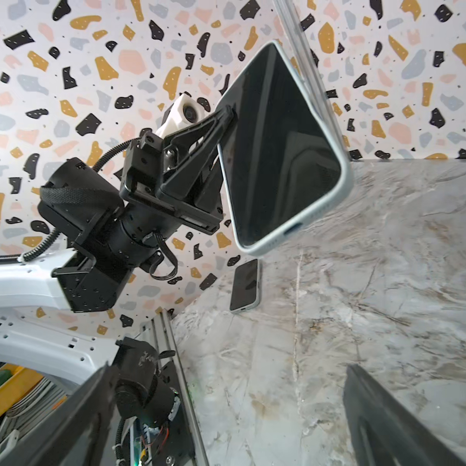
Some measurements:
Along the gripper's own axes, the phone case at (337, 195) is offset from the fingertips by 51 millimetres right, 47 millimetres up and 52 millimetres forward.
